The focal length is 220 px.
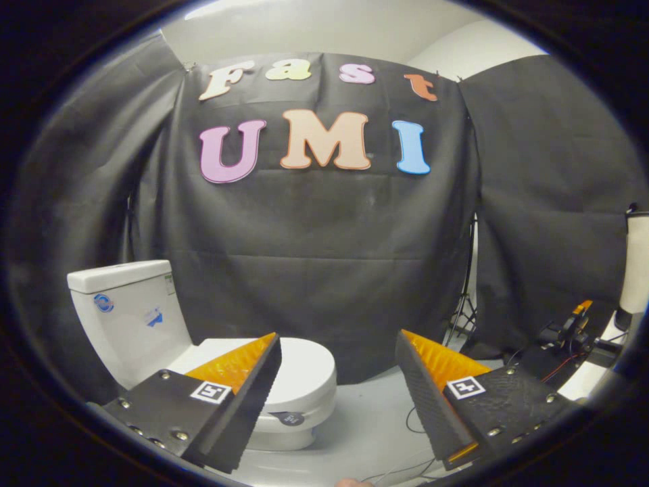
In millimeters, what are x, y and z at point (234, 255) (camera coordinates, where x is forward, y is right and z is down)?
(810, -347, 49)

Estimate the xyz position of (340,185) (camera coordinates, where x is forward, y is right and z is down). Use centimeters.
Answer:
(83.9, 5.9, -25.9)

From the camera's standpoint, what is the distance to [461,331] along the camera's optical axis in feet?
3.39

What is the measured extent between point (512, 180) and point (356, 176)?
0.78 meters

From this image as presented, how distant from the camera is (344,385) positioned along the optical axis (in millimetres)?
811

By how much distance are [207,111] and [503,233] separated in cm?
155.7

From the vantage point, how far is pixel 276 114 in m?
0.80

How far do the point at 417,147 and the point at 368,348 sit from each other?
106.8cm

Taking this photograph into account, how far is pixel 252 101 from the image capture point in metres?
0.79

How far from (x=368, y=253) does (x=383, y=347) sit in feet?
1.66

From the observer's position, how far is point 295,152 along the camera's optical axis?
0.81 meters

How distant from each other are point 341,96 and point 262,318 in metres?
1.18

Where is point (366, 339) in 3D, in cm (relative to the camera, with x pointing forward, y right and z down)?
(87.0, 17.9, 47.7)

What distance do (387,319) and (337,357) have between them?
297 mm

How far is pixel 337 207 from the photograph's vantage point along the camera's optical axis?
841mm

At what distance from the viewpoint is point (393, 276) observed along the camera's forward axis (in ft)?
2.80

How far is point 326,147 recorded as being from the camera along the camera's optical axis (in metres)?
0.82

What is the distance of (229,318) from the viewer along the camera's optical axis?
831 millimetres
